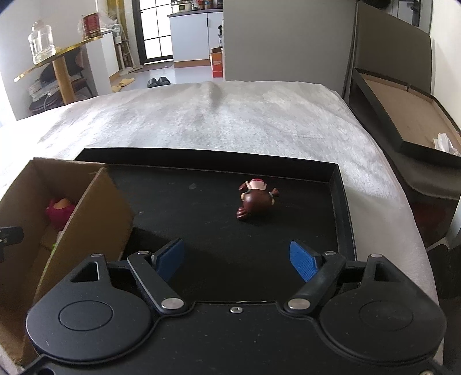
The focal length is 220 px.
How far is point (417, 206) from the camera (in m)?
0.32
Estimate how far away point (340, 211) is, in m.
0.23
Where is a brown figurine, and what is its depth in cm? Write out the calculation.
Pixel: (256, 199)
Opposite edges: (249, 181), (260, 213)
Apparent span = √((260 − 249)² + (213 − 181)²) = 34 px
Actual span ≈ 3.9 cm
Distance from the camera = focal length × actual span ÷ apparent span = 220 × 3.9 ÷ 34 = 25.2 cm
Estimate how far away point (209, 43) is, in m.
2.14
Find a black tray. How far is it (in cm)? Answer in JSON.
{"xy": [184, 194], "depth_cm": 27.0}
